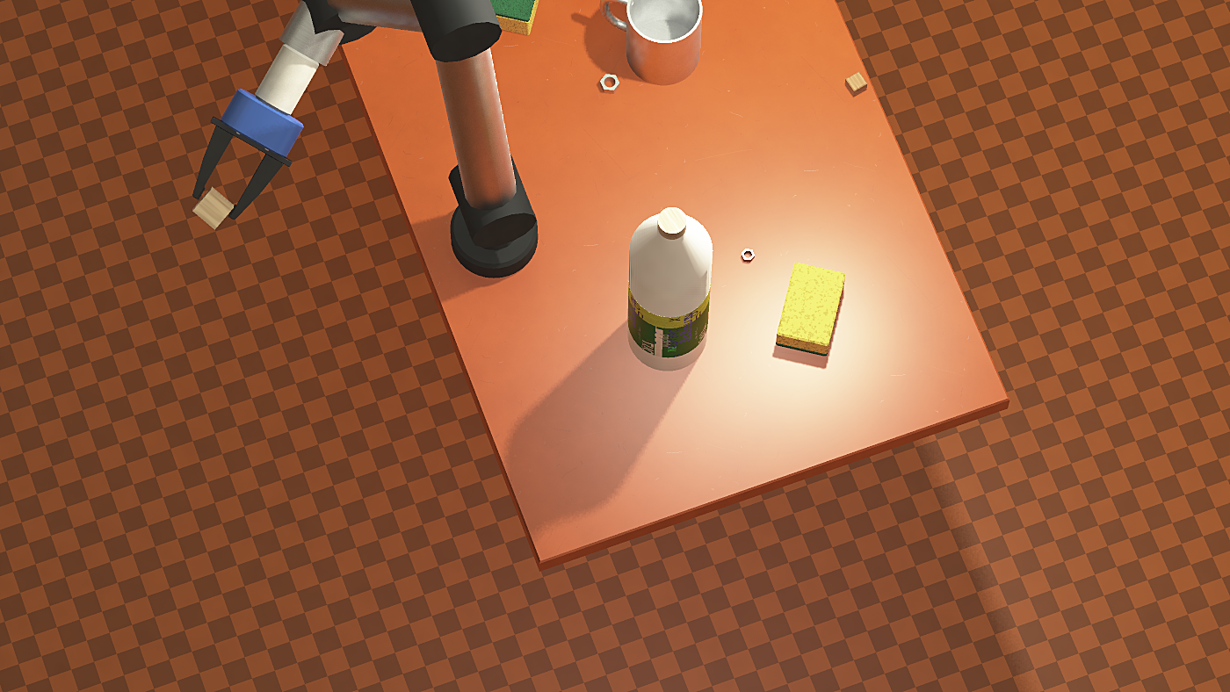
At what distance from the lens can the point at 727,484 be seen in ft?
15.198

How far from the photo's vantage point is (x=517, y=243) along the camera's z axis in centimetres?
470.1

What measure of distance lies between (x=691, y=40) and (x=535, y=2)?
0.660 feet

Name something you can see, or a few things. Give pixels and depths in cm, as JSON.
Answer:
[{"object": "block", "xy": [213, 207], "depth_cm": 439.4}, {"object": "bottle", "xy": [669, 290], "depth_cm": 447.0}]

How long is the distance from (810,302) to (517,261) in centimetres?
32.6

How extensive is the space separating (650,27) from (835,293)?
15.61 inches

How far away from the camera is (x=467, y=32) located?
415.6cm

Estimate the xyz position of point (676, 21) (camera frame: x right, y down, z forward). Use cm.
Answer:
(7.0, -36.9, 483.7)

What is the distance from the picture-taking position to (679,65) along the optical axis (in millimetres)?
4774

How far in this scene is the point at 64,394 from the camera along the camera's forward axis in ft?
18.145

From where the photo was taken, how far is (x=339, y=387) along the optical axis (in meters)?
5.536

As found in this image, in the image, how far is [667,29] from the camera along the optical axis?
483.5 centimetres

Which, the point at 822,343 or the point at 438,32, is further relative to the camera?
the point at 822,343

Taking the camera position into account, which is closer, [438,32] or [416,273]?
[438,32]

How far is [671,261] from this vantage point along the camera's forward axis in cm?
444.3

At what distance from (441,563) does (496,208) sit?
0.958 meters

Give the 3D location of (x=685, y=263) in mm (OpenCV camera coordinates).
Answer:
(74, -87, 4449)

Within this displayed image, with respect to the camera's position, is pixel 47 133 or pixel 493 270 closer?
pixel 493 270
